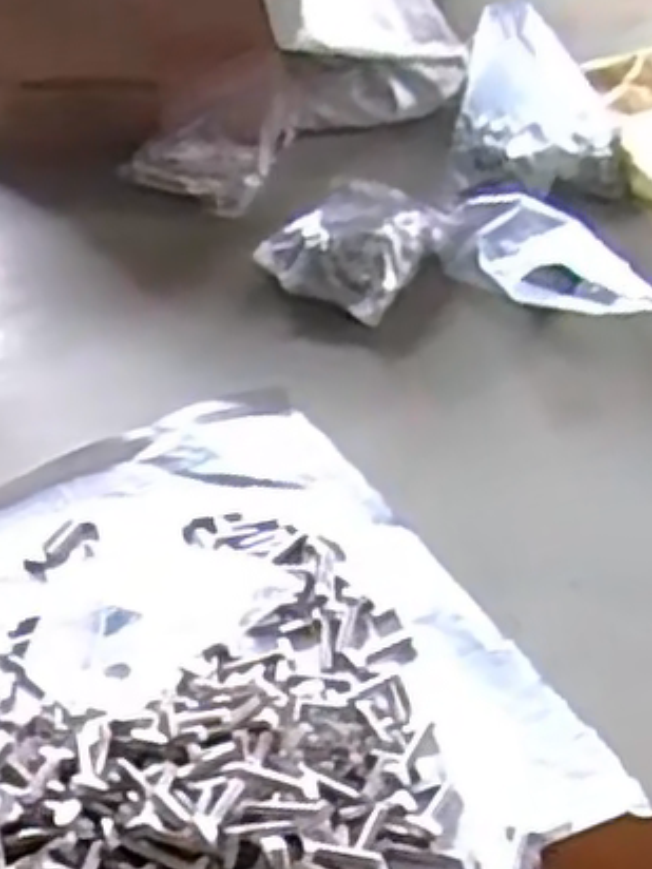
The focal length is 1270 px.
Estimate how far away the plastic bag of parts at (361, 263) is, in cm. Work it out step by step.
Edge pixels: (397, 189), (305, 300)
Physical size ≈ 14.0 cm
Size in pixels = √((397 - 305)² + (300 - 189)²) = 144 px
Depth = focal length · physical size / size in pixels = 1270 · 14.0 / 144 = 123.5 cm
